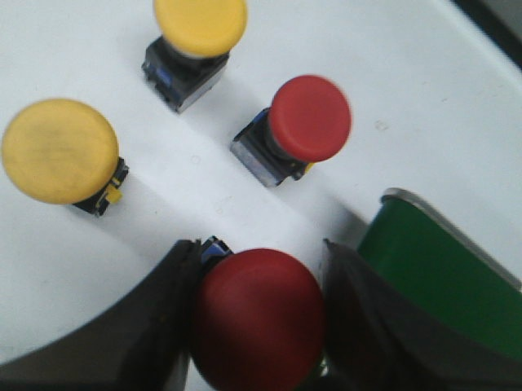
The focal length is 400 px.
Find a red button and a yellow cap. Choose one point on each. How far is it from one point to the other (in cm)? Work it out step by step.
Red button: at (308, 114), depth ≈ 17.1 cm
Yellow cap: at (59, 142), depth ≈ 14.2 cm
Offset in the image plane ≈ 9.3 cm
Depth offset = 17.1 − 14.2 = 2.9 cm
Distance = √(offset in the image plane² + depth offset²) = √(9.3² + 2.9²) = 9.7 cm
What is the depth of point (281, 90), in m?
0.170
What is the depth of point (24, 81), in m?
0.211
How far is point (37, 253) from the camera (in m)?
0.201
